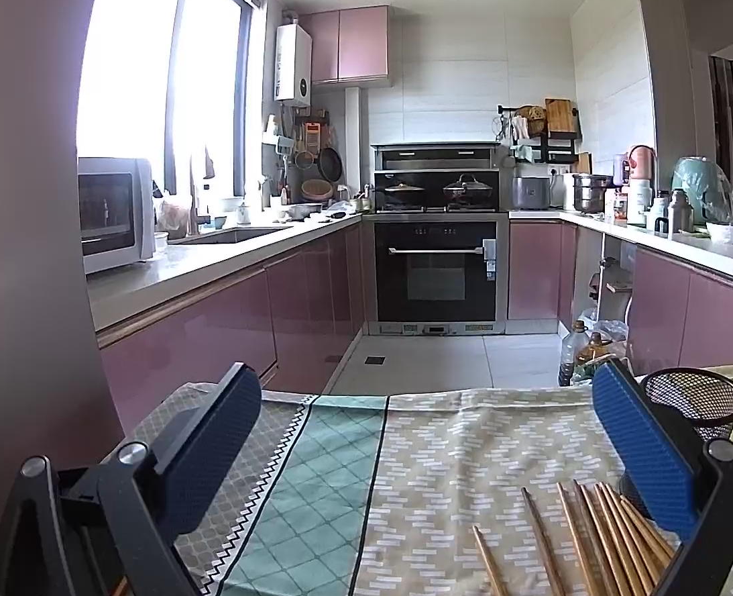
How far is the chopsticks located at [596, 552] from where the picture was taken?
A: 0.13 meters B: 0.21 meters C: 0.35 meters D: 0.58 meters
B
How far is the spot at pixel [332, 15] from where the picture was taken?
A: 1.50 meters B: 6.97 meters C: 2.50 meters D: 4.17 meters
C
How far is the spot at pixel [493, 227] from where the picture was taken?
A: 2.40 meters B: 1.58 meters C: 1.03 meters
A
How far is the spot at pixel [513, 298] from where the picture was taken?
A: 2.51 meters B: 4.06 meters
A
How far is the spot at pixel [269, 45] from where the picture was taken?
A: 3.56 meters B: 0.90 meters C: 1.43 meters D: 2.26 meters
D
How far is the spot at pixel [569, 337] from where the picture was taken?
A: 7.08 meters B: 1.76 meters C: 3.53 meters
B
